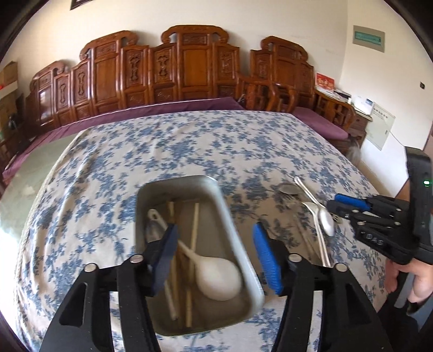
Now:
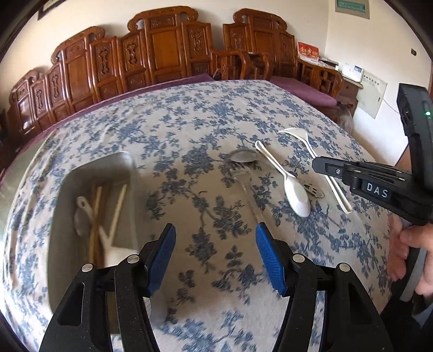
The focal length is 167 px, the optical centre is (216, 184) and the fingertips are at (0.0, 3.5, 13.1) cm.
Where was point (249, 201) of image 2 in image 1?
[297, 224]
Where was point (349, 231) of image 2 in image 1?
[359, 247]
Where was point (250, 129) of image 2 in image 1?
[288, 165]
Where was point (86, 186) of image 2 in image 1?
[154, 200]
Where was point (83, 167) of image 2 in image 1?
[160, 182]
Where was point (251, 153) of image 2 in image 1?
[294, 187]
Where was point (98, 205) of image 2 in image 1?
[172, 219]
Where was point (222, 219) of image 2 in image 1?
[280, 236]
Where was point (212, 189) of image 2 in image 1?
[270, 213]
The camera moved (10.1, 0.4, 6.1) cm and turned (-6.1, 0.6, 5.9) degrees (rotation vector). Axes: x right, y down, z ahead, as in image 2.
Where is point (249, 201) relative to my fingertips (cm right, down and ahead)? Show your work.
Same point in image 1: (297, 224)
Lens distortion: too large to triangulate
Depth ~ 20.9 cm
Right of the camera = (x - centre x) * depth / focal length = (249 - 216) * 20.9 / 167 = 4.1 cm
Down from the camera = (y - centre y) * depth / focal length = (201 - 184) * 20.9 / 167 = 2.1 cm
From the fingertips = (right, down, depth) - fingertips = (4.1, 2.1, 20.9) - (0.0, 3.5, 13.1) = (4.1, -1.4, 7.8) cm
Is that point where the fingertips would close? no
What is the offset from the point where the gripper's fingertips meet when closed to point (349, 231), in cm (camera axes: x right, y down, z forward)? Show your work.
Same point in image 1: (359, 247)
Lens distortion: too large to triangulate
Depth ~ 17.1 cm
Right of the camera ~ 18.7 cm
Down from the camera ~ 6.7 cm
From the fingertips = (right, down, depth) - fingertips = (18.7, 6.7, 17.1) - (0.0, 3.5, 13.1) = (18.7, 3.2, 4.0) cm
Is that point where the fingertips would close? no
